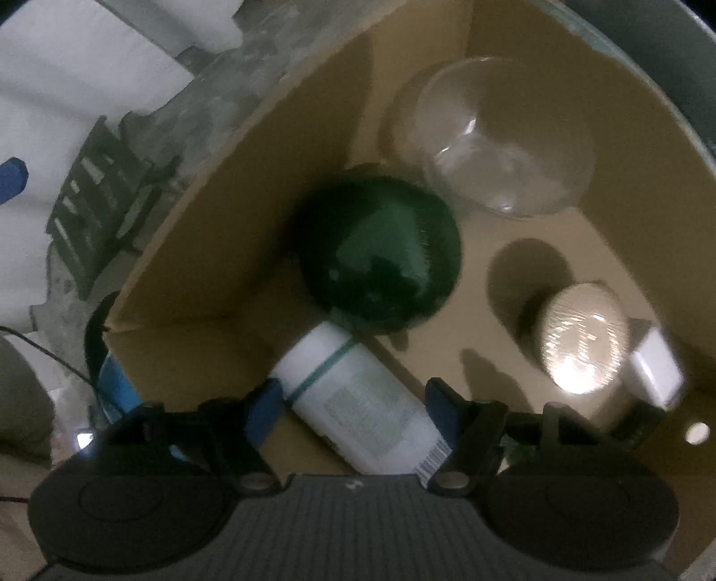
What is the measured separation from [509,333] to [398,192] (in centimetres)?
10.1

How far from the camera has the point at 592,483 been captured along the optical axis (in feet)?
0.155

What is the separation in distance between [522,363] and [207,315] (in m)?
0.176

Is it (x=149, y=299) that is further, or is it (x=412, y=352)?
(x=412, y=352)

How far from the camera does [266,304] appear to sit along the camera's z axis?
0.189 m

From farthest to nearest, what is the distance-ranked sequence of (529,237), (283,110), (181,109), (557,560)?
(181,109)
(529,237)
(283,110)
(557,560)

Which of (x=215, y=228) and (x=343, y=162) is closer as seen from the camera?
(x=215, y=228)

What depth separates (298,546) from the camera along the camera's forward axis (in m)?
0.042

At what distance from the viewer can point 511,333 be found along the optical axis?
17.5 cm

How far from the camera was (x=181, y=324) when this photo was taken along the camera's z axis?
137 mm

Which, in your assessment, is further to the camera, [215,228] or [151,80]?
[151,80]

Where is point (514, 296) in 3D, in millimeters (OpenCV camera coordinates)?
(87, -7, 175)

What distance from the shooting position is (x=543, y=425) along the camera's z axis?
0.238 feet

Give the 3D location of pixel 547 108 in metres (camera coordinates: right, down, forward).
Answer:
(0.080, -0.087, 0.106)

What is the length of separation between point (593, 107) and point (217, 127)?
2.813 feet

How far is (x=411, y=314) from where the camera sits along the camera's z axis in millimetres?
146

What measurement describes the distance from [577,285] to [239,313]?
0.186m

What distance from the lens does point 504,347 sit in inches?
6.93

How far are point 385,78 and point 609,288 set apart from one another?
17.1cm

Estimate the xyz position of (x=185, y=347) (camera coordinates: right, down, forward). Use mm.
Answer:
(-78, 17, 129)

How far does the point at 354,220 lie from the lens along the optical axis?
0.455 ft

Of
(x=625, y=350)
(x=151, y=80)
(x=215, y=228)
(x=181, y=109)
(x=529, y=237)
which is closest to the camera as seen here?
(x=215, y=228)

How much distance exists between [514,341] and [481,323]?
2.3 centimetres
